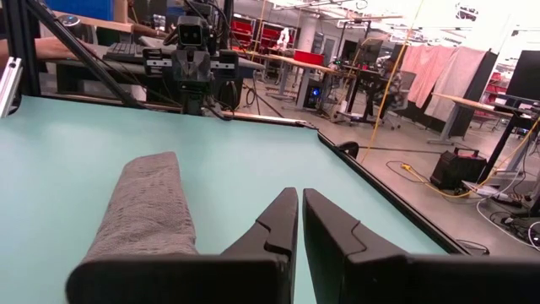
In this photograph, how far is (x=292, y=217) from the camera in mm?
76

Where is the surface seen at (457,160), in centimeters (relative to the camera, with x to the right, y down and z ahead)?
(161.6, 6.4, 233.4)

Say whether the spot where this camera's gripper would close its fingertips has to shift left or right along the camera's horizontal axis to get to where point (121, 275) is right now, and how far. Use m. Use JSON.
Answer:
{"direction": "left", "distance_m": 0.030}

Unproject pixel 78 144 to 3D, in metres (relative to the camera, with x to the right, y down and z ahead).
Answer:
(-0.336, -0.014, 0.460)

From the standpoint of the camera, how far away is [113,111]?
64.7 cm

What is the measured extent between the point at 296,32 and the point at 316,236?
4.95m

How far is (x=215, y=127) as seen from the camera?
2.287ft

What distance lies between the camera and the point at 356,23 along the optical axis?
4.33 meters

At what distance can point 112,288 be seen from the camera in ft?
0.11

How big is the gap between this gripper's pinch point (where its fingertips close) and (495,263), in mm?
77

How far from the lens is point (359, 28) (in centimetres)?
435.1

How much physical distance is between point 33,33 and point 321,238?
0.80m

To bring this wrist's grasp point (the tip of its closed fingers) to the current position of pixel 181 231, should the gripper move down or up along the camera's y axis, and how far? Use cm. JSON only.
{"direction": "down", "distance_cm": 5.8}

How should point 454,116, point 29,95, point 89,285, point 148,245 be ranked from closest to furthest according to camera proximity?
1. point 89,285
2. point 148,245
3. point 29,95
4. point 454,116

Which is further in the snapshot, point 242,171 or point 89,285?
point 242,171

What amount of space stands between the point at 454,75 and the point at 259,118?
3340mm

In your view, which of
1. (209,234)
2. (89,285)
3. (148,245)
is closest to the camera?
(89,285)

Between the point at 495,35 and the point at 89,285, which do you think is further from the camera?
the point at 495,35

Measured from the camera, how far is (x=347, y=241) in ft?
0.21

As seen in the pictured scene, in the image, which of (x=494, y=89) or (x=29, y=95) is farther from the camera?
(x=494, y=89)

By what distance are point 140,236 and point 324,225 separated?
0.22 metres

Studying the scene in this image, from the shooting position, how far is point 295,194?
100mm

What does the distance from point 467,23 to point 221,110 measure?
4405 millimetres

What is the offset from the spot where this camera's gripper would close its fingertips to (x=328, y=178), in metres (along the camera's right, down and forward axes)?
(0.105, 0.035, 0.448)

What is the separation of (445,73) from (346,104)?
1234mm

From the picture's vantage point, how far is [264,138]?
0.70 m

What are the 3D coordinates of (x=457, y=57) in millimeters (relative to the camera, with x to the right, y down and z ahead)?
(2204, -1130, 3179)
